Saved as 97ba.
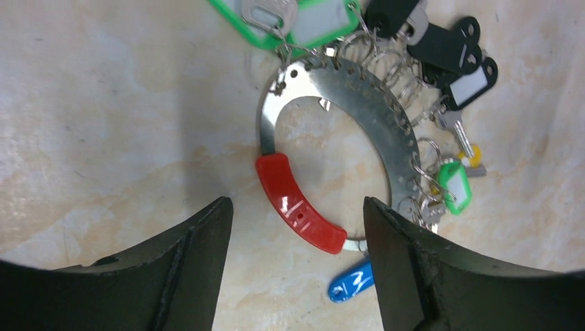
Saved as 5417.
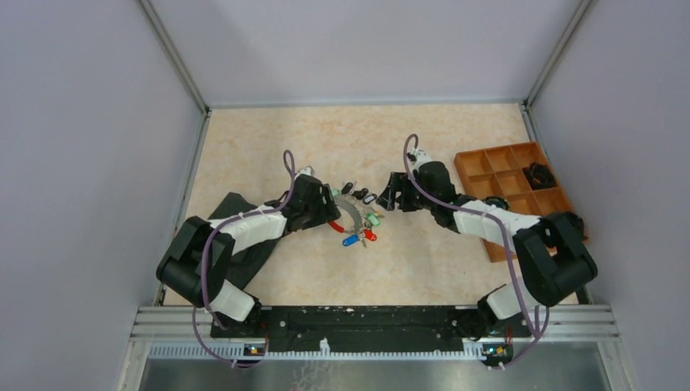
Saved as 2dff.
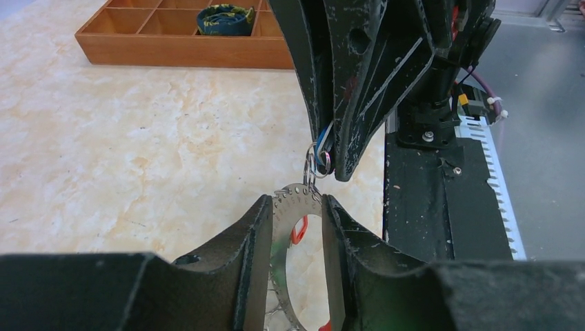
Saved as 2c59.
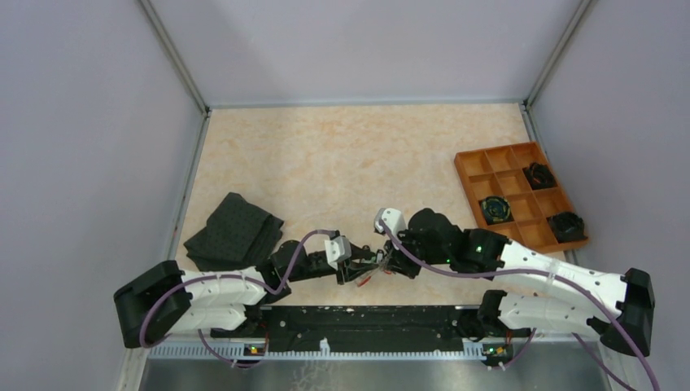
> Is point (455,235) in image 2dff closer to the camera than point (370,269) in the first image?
Nope.
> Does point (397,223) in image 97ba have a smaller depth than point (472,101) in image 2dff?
Yep.
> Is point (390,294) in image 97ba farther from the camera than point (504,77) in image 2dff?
Nope.
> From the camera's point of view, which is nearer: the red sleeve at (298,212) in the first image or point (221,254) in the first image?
Point (221,254) in the first image.
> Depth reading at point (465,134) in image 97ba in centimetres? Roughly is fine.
Roughly 21 centimeters.
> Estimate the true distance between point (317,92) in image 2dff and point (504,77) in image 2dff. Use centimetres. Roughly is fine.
Roughly 45 centimeters.
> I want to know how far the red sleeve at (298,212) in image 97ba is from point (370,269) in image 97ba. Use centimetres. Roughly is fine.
Roughly 8 centimeters.
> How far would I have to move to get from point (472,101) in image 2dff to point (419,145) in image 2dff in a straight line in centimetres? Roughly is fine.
Roughly 14 centimeters.
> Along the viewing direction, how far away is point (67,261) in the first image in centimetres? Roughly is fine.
Roughly 13 centimeters.
